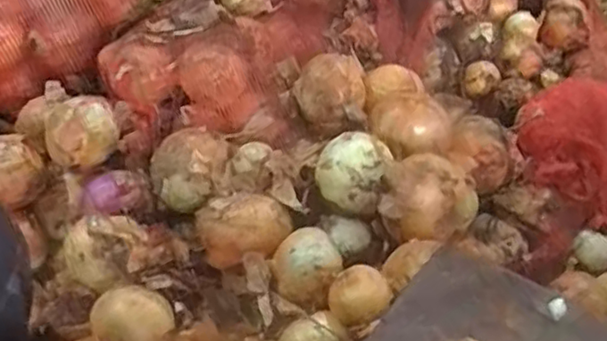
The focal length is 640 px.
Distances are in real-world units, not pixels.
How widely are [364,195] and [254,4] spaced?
0.354 meters

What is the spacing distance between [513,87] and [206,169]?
1.705 feet

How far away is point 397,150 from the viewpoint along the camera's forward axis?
2.551 feet

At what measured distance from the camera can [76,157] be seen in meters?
0.762

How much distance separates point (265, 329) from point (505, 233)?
359 millimetres

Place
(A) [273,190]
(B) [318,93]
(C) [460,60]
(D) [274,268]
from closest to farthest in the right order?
1. (D) [274,268]
2. (A) [273,190]
3. (B) [318,93]
4. (C) [460,60]

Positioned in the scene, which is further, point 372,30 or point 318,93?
point 372,30

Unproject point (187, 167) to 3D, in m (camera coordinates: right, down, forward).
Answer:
(-0.131, -0.004, 0.729)

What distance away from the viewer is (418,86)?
85.4 centimetres

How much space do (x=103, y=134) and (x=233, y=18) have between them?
0.247 meters

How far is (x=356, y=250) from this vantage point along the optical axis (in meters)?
0.715

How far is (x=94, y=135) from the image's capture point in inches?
29.93

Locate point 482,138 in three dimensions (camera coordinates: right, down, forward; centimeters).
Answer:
(22.6, -4.0, 81.1)

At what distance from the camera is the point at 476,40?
97.1 centimetres

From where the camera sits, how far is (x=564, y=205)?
89.6 cm

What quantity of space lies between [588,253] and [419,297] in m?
0.486

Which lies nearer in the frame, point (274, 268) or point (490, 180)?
point (274, 268)

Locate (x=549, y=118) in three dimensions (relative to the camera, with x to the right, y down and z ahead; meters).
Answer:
(0.342, -0.073, 0.893)

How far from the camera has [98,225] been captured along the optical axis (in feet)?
2.227

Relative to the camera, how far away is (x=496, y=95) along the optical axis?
0.948m

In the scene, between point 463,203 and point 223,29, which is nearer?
point 463,203

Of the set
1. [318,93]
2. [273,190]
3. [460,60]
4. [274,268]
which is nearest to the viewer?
[274,268]

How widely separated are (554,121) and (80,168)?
0.633 metres
